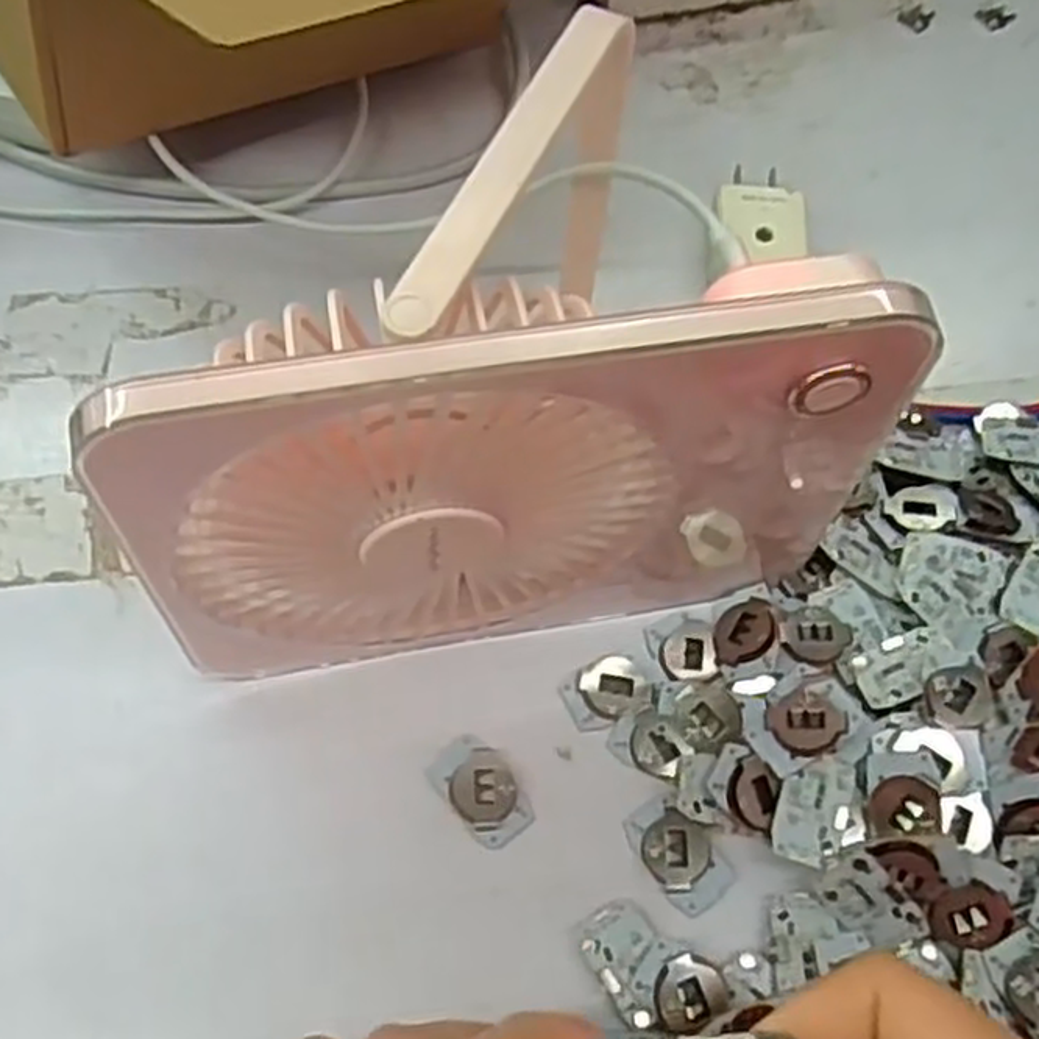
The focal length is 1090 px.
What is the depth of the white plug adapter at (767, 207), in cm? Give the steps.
Edges: (772, 167), (772, 260)
Physical size ≈ 3.3 cm
Apparent size = 260 - 167 = 93 px
Distance = focal length × physical size / apparent size = 1090 × 3.3 / 93 = 38.7 cm
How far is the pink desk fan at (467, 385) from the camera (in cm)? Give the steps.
Edges: (73, 467), (938, 325)
Physical size ≈ 22.0 cm
Apparent size = √((938 - 73)² + (467 - 325)²) = 877 px
Distance = focal length × physical size / apparent size = 1090 × 22.0 / 877 = 27.3 cm
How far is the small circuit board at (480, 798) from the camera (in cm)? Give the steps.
Edges: (448, 743), (520, 833)
Physical size ≈ 3.2 cm
Apparent size = √((520 - 448)² + (833 - 743)²) = 115 px
Distance = focal length × physical size / apparent size = 1090 × 3.2 / 115 = 30.3 cm
